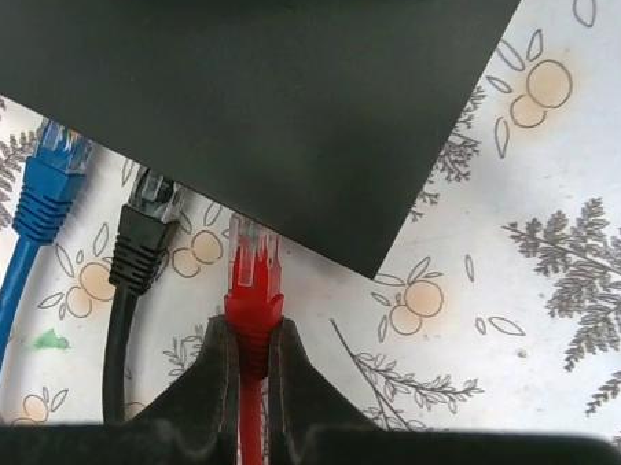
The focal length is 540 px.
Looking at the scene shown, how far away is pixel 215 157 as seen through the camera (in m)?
0.119

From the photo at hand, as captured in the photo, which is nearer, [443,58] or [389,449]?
[389,449]

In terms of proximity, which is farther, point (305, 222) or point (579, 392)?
point (579, 392)

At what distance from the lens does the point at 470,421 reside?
14.7 cm

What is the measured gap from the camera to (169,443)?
0.039 m

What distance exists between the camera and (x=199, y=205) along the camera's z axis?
0.151 meters

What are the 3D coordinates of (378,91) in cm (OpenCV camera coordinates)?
(1.4, -2.9, 11.5)

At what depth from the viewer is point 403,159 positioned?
0.117 m

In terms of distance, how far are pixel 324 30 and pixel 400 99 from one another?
0.021m

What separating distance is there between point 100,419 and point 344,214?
0.350ft

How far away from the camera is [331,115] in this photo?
0.117 metres

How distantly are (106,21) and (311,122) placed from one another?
49mm

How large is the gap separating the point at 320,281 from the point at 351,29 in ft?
0.215

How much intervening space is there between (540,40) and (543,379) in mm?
84

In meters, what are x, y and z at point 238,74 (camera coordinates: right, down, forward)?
(-0.016, -0.034, 0.116)

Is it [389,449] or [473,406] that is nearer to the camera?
[389,449]

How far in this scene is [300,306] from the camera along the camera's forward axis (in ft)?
0.492

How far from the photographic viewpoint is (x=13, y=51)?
0.382 feet

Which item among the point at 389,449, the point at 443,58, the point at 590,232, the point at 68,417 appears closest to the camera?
the point at 389,449

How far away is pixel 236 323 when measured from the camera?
13.2 cm

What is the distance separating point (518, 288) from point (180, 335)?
94 millimetres

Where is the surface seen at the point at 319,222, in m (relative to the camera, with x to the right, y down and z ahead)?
(0.002, -0.002, 0.122)

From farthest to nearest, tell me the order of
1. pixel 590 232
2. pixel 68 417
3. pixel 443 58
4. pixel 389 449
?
pixel 68 417 > pixel 590 232 > pixel 443 58 > pixel 389 449
